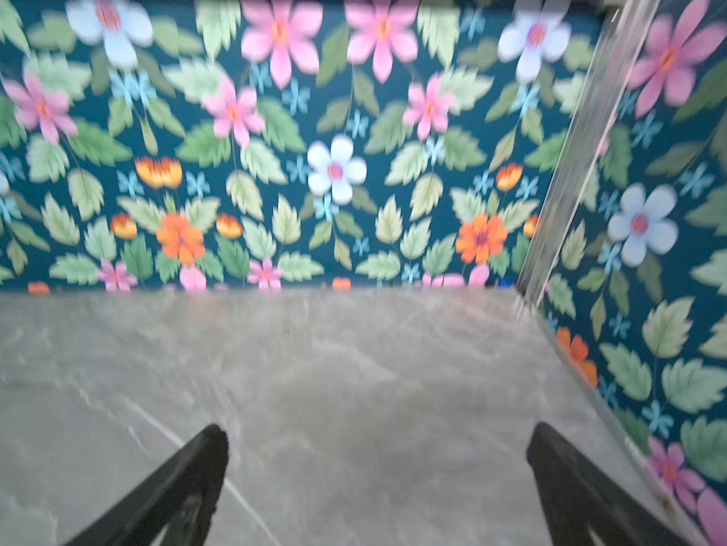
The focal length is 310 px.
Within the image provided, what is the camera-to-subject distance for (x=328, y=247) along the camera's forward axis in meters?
0.514

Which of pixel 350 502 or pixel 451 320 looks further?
pixel 451 320

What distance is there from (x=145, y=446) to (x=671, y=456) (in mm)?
553

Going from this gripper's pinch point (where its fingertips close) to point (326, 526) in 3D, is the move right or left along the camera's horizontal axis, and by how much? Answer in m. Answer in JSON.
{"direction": "left", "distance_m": 0.034}

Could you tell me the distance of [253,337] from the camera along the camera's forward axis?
43.4 centimetres

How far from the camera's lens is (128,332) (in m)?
0.443

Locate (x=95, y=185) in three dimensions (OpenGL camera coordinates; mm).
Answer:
(-387, 119, -457)

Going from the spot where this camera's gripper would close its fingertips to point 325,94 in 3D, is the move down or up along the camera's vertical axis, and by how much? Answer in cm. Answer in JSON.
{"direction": "up", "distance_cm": 26.7}

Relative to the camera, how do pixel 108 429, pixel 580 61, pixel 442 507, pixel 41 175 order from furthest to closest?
pixel 41 175 → pixel 580 61 → pixel 108 429 → pixel 442 507

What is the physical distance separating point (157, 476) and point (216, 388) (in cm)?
33.6

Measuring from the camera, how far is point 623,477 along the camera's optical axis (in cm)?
29.1

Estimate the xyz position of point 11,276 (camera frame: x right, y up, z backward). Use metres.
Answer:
(-0.575, -0.004, -0.529)

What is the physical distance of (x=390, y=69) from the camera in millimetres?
384

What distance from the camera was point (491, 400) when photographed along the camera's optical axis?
357 mm

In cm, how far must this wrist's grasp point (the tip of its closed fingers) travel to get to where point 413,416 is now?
27.3

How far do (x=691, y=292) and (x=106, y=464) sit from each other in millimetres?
600

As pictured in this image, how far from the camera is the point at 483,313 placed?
18.60 inches

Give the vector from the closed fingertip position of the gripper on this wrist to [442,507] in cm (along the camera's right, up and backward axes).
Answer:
(6.8, -14.9, -18.2)

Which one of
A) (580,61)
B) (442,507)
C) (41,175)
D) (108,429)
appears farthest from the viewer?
(41,175)

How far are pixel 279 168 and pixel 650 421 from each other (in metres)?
0.557

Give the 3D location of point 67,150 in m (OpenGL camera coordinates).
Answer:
(-0.403, 0.157, -0.432)

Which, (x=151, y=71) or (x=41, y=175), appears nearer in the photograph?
(x=151, y=71)

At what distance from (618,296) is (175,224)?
0.641 metres

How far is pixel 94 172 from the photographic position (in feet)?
1.467

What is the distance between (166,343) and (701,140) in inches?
25.62

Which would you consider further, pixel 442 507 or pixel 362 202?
pixel 362 202

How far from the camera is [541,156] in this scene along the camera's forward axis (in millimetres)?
442
